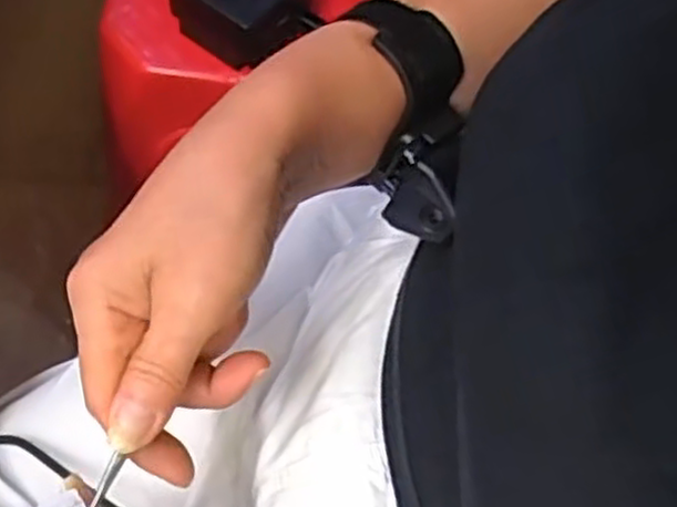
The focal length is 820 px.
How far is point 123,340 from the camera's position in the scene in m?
0.281

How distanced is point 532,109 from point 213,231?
114 mm

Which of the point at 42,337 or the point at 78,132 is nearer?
the point at 42,337

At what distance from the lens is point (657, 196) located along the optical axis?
0.812 ft

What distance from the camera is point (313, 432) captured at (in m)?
0.345

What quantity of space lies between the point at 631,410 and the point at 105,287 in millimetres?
167

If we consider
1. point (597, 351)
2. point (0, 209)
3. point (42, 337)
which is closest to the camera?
point (597, 351)

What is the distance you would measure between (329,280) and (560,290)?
0.179 meters

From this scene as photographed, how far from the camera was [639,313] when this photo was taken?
23.6cm

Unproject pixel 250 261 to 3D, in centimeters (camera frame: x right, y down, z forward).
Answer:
(-3.1, 0.3, 28.4)

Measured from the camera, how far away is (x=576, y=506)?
22.6 centimetres

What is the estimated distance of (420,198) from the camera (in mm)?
345

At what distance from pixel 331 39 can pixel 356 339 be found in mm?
131

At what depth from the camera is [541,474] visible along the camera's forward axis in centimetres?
23.5

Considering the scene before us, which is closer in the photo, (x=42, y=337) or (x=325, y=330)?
(x=325, y=330)

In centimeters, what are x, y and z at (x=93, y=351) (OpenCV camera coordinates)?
(-8.7, 3.5, 28.1)

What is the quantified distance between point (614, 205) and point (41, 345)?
76.8 cm

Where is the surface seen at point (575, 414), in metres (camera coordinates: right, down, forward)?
(0.064, 0.045, 0.235)

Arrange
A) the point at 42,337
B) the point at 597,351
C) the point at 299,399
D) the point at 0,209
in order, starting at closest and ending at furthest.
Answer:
the point at 597,351 → the point at 299,399 → the point at 42,337 → the point at 0,209

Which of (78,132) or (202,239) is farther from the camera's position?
(78,132)

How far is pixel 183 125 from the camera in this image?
631mm

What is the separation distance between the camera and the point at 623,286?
0.791 ft

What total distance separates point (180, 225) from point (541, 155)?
0.392 ft
